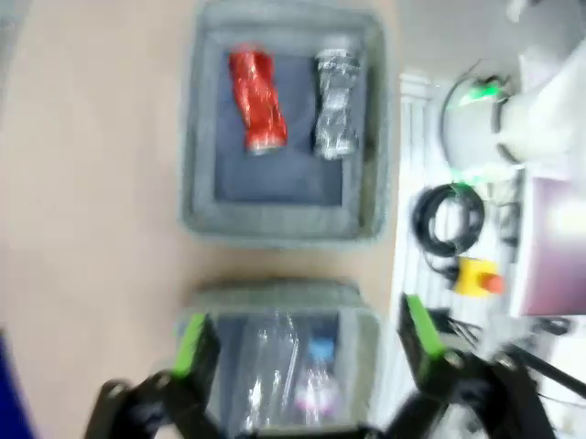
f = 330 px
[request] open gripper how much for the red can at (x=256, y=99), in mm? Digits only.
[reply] 48
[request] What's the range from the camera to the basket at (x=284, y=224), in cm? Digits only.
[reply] 40.0
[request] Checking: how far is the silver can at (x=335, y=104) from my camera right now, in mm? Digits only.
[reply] 365
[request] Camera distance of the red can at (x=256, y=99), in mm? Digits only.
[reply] 349
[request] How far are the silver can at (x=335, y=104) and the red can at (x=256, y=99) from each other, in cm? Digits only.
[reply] 9.0
